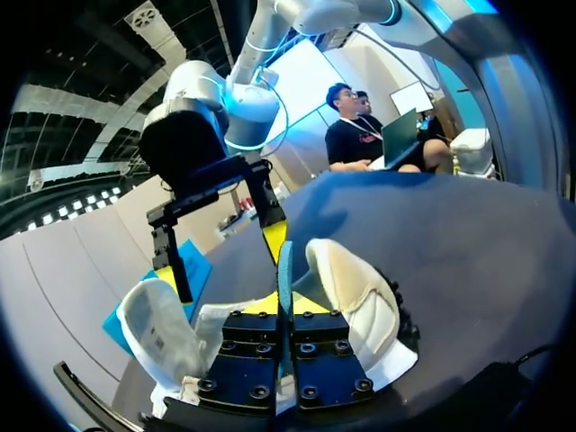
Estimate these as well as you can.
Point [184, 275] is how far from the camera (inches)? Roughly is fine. Roughly 6 in from the viewpoint.
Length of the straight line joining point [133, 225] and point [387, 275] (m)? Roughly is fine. 2.69 m
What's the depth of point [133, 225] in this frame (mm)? Point [133, 225] sits about 1881 mm away.
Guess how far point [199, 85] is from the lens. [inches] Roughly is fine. Estimated at 7 in.
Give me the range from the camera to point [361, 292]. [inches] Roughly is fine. It's roughly 4 in from the lens.
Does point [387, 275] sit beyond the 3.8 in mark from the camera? yes
